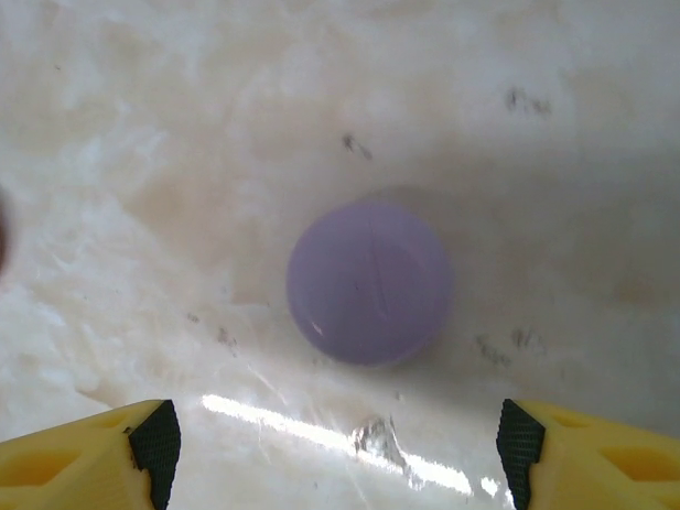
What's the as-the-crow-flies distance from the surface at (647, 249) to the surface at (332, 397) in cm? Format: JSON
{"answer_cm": 10.3}
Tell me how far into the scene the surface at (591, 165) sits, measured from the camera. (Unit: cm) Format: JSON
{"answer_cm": 12.4}
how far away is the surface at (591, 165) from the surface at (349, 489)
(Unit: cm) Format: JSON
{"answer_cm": 12.5}
